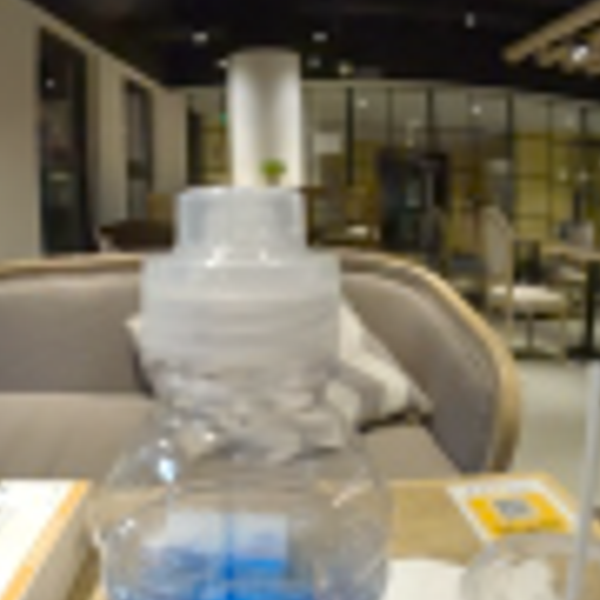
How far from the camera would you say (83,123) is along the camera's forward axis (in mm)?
4304

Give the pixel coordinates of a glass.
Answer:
(563, 563)

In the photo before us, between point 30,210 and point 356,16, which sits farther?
point 356,16

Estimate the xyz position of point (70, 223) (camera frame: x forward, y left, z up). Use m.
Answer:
(4.125, 1.699, 0.624)

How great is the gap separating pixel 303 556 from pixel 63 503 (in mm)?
319

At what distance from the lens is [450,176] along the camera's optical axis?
6.089 m

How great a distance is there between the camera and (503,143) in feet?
19.849

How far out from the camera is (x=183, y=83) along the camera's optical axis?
19.245ft

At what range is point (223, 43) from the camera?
5021 mm

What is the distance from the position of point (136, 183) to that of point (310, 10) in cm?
244.8

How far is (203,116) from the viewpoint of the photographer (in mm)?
6420

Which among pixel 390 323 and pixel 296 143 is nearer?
pixel 390 323

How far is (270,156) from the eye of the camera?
17.093 ft

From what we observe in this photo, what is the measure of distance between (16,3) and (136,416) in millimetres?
3043

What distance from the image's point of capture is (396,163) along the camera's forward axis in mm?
6077

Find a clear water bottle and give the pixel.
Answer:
[243, 596]

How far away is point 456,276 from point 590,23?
3095mm

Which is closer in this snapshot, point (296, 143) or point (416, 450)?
point (416, 450)

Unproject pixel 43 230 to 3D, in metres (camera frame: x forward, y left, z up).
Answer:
(3.457, 1.612, 0.496)
